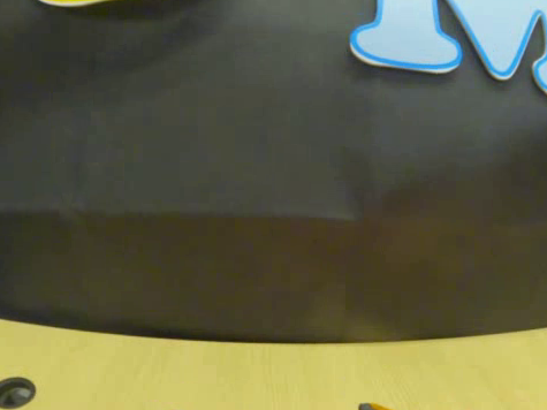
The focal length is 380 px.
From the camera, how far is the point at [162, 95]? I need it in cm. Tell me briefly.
It's roughly 37.2 cm from the lens.
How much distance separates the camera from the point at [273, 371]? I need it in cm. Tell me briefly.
I'd say 36.9 cm.
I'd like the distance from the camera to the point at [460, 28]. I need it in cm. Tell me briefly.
That's 33.5 cm.
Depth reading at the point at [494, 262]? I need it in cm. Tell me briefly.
That's 40.0 cm.
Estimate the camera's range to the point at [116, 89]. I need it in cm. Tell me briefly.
I'd say 37.1 cm.
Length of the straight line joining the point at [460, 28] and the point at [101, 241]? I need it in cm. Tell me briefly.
Close to 49.7 cm.
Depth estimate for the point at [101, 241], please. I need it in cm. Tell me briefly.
Roughly 39.5 cm.
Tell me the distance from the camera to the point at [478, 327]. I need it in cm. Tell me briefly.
Roughly 43.0 cm from the viewpoint.
